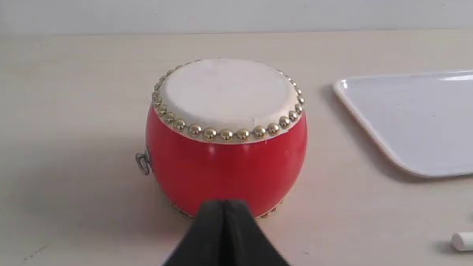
Is the gripper pointing at the red drum at 228,138 tightly enough, meaning within 4.6 cm? Format: JSON
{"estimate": true}
What distance separates the red drum at 228,138 from the camera (centimeters)? Round it. Format: JSON
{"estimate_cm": 27}
do i go right to grab the tray at 418,118? Format: JSON
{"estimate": true}
